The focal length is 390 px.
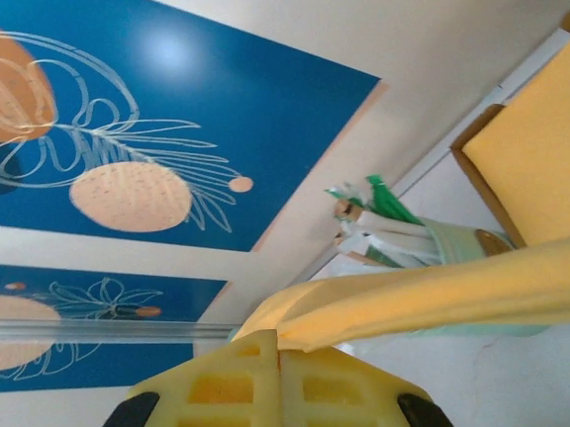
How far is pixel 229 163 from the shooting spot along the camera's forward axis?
53.2 centimetres

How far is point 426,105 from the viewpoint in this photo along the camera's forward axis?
1.620 ft

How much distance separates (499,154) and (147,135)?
0.392 meters

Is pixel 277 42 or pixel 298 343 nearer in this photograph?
pixel 298 343

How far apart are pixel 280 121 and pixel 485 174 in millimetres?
238

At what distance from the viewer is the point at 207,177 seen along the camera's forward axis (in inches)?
21.61

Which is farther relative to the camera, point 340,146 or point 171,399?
point 340,146

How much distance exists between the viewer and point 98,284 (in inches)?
29.97

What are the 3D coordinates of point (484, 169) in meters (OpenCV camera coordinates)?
(0.209, -0.046, 0.412)

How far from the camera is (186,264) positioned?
747 mm

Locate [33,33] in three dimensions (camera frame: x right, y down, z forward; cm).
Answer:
(-23.1, -16.6, 34.4)

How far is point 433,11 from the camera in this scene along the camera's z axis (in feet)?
1.276

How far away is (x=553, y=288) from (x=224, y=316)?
0.979 meters

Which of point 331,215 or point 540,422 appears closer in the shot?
point 540,422

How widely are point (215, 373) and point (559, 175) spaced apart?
1.255ft

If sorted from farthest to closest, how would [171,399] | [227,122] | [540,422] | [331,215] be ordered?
[331,215]
[227,122]
[540,422]
[171,399]

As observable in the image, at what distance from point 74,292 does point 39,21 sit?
0.585 m

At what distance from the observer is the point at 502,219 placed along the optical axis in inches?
14.87

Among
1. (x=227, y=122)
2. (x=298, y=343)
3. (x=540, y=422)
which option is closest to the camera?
(x=298, y=343)

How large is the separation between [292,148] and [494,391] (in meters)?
0.365

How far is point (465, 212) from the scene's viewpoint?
1.566 feet

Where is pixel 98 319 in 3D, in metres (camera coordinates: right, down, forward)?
(-0.441, 0.251, 0.902)

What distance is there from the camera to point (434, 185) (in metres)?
0.525
